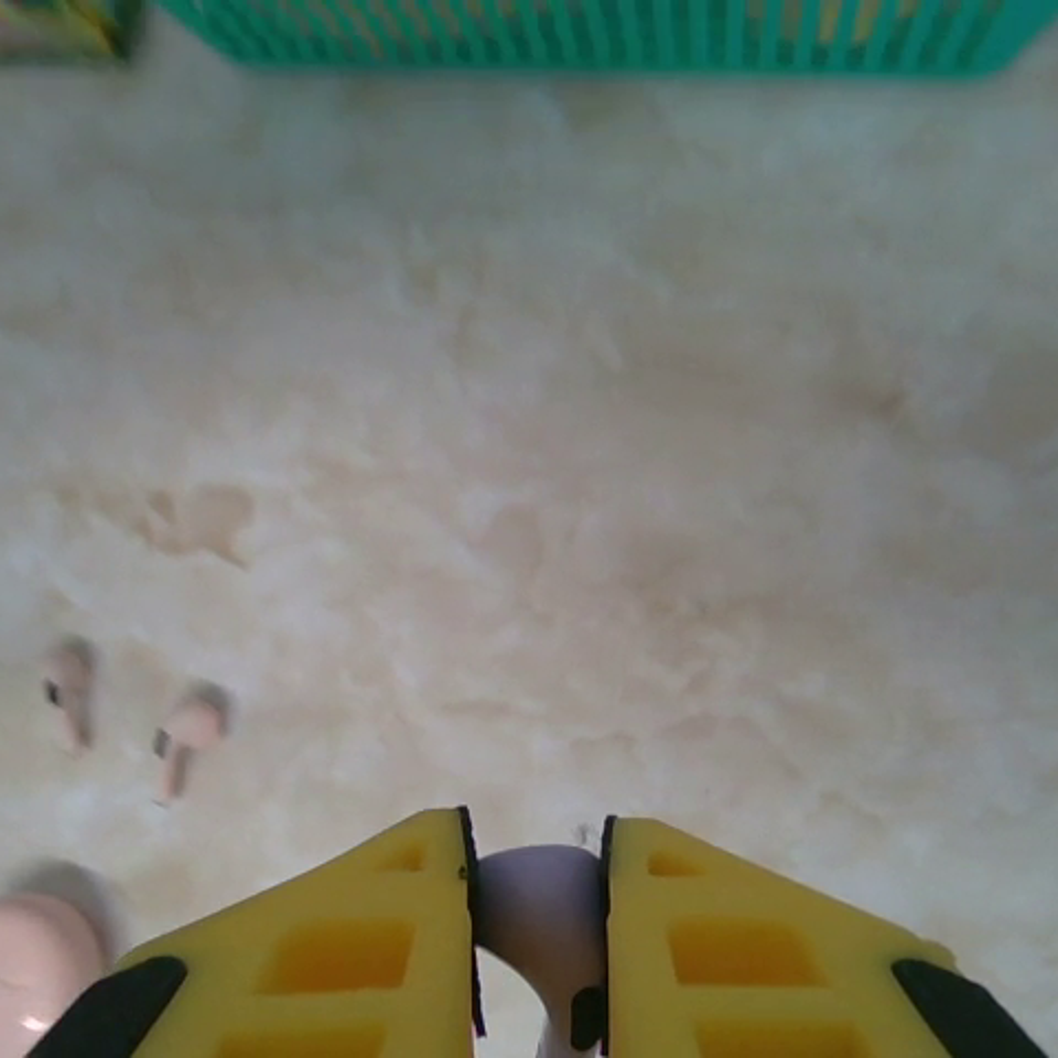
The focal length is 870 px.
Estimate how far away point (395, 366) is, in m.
0.29
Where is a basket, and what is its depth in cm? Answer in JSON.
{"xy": [913, 38], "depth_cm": 25.4}
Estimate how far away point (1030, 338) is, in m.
0.26
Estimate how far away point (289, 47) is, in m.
0.31
